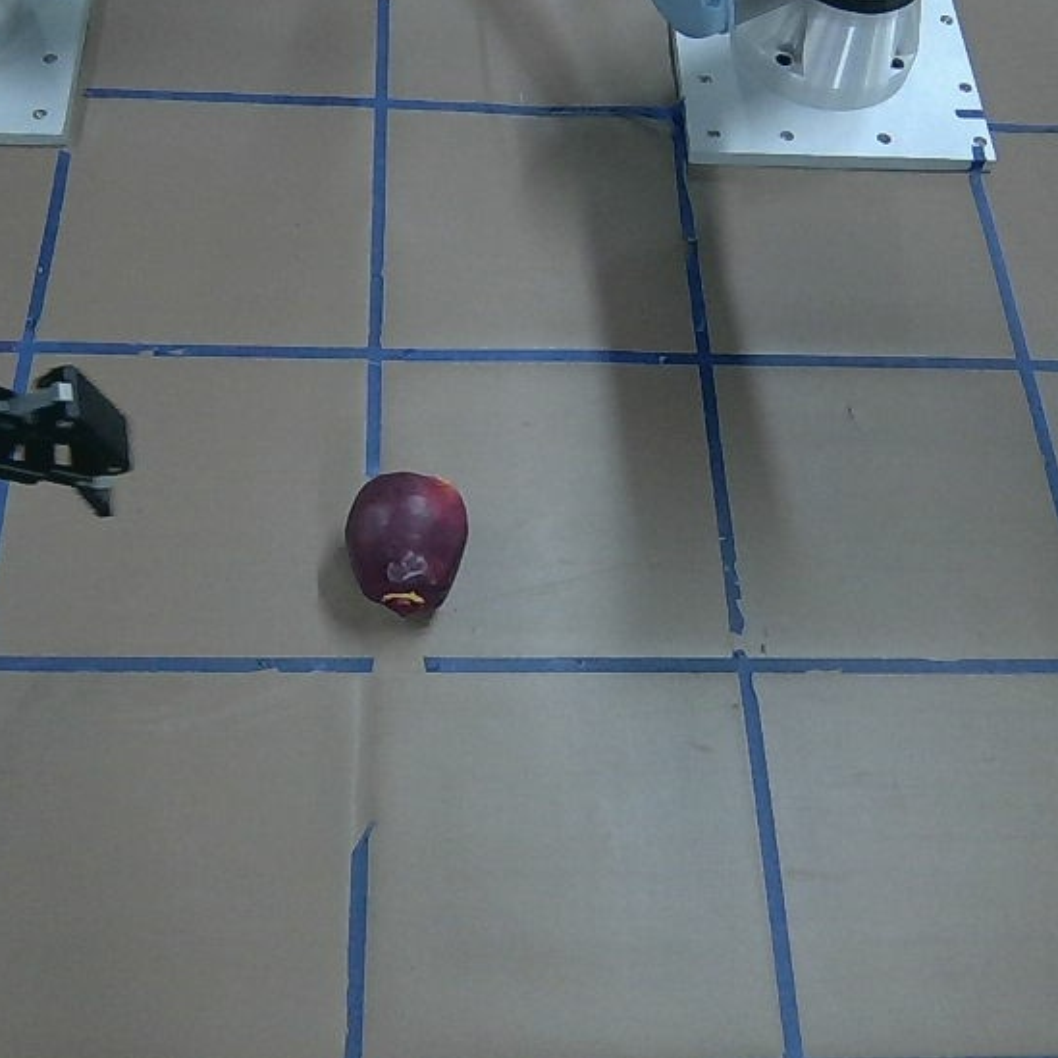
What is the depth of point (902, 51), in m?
1.09
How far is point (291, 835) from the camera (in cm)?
79.8
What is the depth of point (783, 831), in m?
0.81
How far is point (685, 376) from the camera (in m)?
0.98
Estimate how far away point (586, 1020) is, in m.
0.76
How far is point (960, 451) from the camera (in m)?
0.95
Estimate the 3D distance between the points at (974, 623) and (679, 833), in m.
0.25
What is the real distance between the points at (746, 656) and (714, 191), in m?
0.40
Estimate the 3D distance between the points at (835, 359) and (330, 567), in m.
0.40
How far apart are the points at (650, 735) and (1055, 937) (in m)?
0.26
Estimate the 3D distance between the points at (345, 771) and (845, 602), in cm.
34.7
